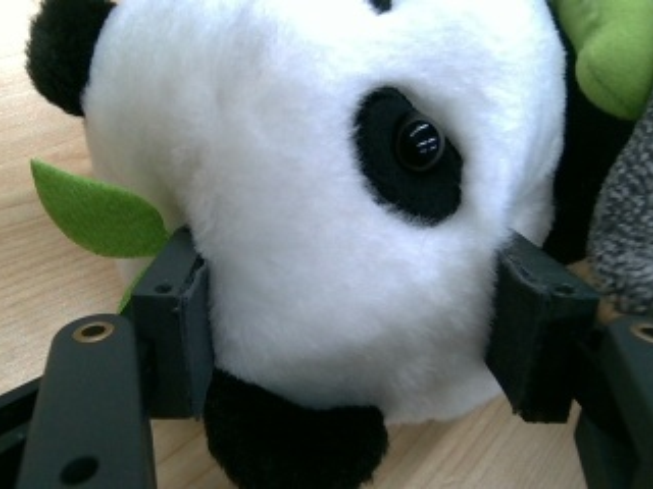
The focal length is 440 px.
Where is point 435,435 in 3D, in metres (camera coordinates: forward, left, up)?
(0.151, -0.036, -0.064)

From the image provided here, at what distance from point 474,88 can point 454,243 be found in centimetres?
3.1

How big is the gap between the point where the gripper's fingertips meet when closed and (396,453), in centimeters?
6.9

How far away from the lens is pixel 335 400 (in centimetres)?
9.1

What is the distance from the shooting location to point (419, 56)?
0.087m

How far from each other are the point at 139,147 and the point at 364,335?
65 mm

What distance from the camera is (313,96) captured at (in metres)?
0.083

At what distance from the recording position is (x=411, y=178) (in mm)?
81

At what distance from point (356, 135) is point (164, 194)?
1.59 inches

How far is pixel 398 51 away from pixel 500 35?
20 mm

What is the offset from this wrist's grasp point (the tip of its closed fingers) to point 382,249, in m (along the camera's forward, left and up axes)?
(-0.025, -0.009, 0.007)

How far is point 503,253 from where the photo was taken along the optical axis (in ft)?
0.271

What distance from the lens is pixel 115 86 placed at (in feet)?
0.328

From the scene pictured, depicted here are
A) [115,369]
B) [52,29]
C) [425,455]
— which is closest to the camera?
[115,369]

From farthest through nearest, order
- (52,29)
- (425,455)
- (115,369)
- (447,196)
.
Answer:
(425,455) > (52,29) > (447,196) > (115,369)

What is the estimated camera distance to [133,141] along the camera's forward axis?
102mm

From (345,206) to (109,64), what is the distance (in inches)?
2.59

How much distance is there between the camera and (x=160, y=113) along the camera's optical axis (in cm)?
9.5

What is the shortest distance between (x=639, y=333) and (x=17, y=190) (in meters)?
0.168

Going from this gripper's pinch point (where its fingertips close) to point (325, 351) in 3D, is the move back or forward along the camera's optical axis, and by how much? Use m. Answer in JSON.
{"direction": "back", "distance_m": 0.023}

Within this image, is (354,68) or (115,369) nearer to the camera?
(115,369)

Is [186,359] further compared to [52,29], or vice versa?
[52,29]

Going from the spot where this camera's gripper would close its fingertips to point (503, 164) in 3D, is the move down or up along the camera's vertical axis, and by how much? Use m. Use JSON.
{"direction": "up", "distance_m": 0.022}

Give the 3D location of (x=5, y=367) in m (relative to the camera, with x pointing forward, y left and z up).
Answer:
(0.113, 0.087, -0.033)

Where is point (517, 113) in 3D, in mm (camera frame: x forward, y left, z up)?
(89, -37, 26)

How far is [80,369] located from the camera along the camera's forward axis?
0.191 ft

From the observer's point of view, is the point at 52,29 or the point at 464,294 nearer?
the point at 464,294
